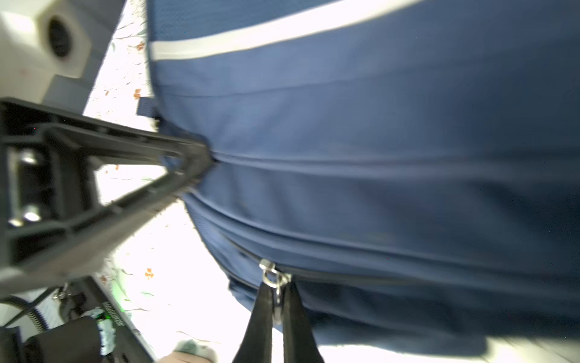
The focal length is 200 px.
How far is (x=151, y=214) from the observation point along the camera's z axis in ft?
0.329

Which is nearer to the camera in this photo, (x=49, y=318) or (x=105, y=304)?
(x=105, y=304)

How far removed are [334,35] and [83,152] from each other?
0.407ft

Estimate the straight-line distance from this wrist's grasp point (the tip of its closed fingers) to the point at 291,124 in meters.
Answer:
0.072

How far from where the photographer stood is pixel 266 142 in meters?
0.077

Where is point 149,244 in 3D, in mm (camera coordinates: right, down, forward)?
(-164, 80, 255)

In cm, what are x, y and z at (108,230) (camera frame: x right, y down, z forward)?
(-7.0, 2.0, 8.2)

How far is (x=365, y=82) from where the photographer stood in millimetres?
61

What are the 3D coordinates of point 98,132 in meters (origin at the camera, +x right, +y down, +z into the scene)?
(-0.082, -0.019, 0.092)

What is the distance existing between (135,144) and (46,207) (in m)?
0.038

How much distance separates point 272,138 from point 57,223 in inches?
3.26

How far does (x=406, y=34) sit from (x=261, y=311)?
9.3cm

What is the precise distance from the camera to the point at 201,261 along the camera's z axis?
0.222 metres

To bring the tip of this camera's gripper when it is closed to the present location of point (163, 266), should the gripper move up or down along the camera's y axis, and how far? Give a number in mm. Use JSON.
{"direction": "down", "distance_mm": 49}

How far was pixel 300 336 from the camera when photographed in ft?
0.205

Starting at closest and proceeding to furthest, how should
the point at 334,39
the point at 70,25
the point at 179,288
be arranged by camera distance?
the point at 334,39 < the point at 70,25 < the point at 179,288

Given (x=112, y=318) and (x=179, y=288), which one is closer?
(x=179, y=288)

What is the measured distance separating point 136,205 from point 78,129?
0.040 m

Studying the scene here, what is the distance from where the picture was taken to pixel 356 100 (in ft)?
0.203

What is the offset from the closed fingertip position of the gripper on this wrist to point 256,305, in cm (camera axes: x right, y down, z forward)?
(-0.8, -0.6, -1.9)

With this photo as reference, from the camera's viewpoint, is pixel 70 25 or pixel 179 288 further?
pixel 179 288

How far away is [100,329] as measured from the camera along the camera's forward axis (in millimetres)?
244

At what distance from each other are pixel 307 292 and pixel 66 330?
0.307 meters

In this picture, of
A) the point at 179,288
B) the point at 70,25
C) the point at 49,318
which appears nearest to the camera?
the point at 70,25

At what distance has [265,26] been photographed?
7.0 cm

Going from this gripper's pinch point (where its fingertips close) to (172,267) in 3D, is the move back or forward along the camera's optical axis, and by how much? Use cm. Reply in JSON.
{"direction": "forward", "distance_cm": 14.2}

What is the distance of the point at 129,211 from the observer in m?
0.086
